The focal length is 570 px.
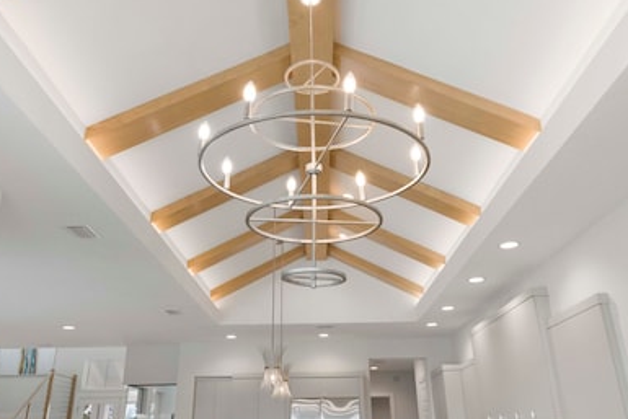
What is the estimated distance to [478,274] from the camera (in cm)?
526

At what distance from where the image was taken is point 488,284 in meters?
5.63

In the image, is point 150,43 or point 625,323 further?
point 625,323

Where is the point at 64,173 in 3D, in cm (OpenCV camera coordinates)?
(-136, -20, 309)

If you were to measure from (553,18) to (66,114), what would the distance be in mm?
2512

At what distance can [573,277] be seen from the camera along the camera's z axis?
14.9 feet

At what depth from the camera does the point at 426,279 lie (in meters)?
6.57

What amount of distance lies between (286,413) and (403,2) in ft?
21.1

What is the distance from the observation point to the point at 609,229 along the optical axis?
13.0 feet

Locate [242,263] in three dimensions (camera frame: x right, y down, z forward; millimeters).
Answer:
(-839, 622, 6673)

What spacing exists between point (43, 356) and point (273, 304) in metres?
8.01

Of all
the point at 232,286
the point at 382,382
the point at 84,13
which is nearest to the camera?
the point at 84,13

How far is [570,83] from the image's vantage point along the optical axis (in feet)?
9.57

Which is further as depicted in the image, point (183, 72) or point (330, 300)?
point (330, 300)

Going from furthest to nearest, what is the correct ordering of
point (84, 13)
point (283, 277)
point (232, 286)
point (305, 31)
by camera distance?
1. point (232, 286)
2. point (283, 277)
3. point (305, 31)
4. point (84, 13)

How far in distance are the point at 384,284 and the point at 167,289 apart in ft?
9.80

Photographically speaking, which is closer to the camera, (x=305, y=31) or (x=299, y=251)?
(x=305, y=31)

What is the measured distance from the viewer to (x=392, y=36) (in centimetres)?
327

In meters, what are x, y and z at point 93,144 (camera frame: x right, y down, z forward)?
(-1.33, -0.40, 3.40)

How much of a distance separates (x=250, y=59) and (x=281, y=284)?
417cm

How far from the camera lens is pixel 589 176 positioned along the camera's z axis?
10.9 ft

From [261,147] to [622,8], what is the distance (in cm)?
291

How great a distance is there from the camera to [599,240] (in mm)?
4095
